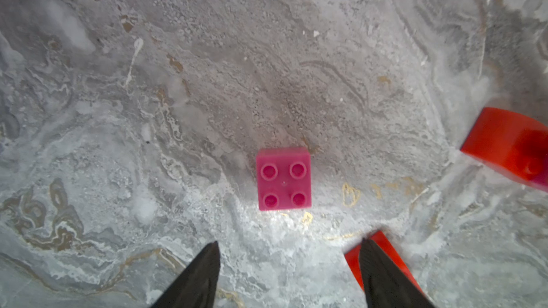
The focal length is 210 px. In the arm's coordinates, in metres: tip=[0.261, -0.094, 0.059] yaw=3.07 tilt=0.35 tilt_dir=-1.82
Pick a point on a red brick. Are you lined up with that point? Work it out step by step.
Red brick: pixel (508, 145)
Where the gripper would land: (285, 203)
Error right in the picture ≈ 0.133 m
Error up in the picture ≈ 0.040 m
Picture right, in the arm's axes = (cos(yaw), sin(yaw)) = (cos(3.07), sin(3.07)) = (-0.997, 0.072)
Picture up, in the arm's axes = (-sin(yaw), cos(yaw)) = (-0.072, -0.997)
Move = error right * picture right + error up * picture up = 0.133 * (-0.997, 0.072) + 0.040 * (-0.072, -0.997) = (-0.135, -0.030) m
New position = tip + move = (0.261, -0.094) + (-0.135, -0.030) = (0.126, -0.124) m
Length of the move = sqrt((-0.135)^2 + (-0.030)^2) = 0.138 m
Lined up (within 0.02 m)? 0.138 >= 0.02, so no
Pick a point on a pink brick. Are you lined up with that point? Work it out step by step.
Pink brick: pixel (283, 179)
Where the gripper would land: (285, 203)
Error right in the picture ≈ -0.003 m
Error up in the picture ≈ 0.023 m
Picture right, in the arm's axes = (cos(yaw), sin(yaw)) = (cos(3.07), sin(3.07)) = (-0.997, 0.072)
Picture up, in the arm's axes = (-sin(yaw), cos(yaw)) = (-0.072, -0.997)
Move = error right * picture right + error up * picture up = -0.003 * (-0.997, 0.072) + 0.023 * (-0.072, -0.997) = (0.001, -0.023) m
New position = tip + move = (0.261, -0.094) + (0.001, -0.023) = (0.262, -0.117) m
Length of the move = sqrt(0.001^2 + (-0.023)^2) = 0.023 m
Lined up (within 0.02 m)? 0.023 >= 0.02, so no
